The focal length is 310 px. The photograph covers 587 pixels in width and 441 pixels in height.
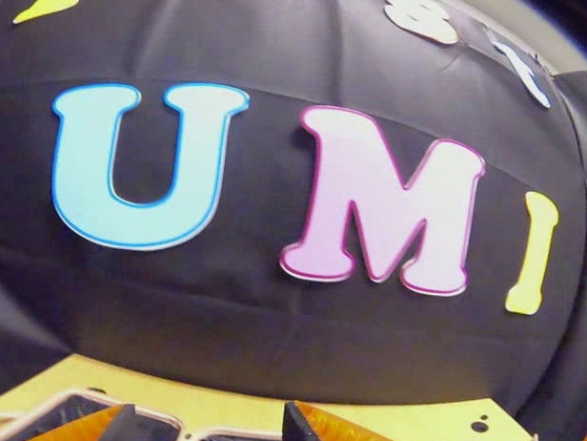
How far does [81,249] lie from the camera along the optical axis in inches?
16.55

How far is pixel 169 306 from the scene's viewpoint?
458mm

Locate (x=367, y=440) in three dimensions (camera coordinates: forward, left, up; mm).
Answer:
(91, -38, -96)

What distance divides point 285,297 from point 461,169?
411 mm

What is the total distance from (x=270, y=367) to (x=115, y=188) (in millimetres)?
445

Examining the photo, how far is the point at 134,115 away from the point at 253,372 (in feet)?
1.821

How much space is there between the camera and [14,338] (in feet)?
1.322

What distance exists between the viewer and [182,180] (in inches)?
16.85

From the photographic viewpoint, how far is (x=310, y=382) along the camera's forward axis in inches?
19.91

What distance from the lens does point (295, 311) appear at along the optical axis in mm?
477

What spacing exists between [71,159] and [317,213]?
406mm

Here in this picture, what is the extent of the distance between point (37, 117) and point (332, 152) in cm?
52.3

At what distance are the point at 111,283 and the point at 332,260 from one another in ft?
1.218

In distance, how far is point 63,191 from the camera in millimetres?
394

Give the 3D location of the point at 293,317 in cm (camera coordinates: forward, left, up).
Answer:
(47.8, -0.6, -17.8)

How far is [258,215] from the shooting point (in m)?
0.455

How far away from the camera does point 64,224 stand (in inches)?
16.19

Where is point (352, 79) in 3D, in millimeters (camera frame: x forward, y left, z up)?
(474, -117, 276)
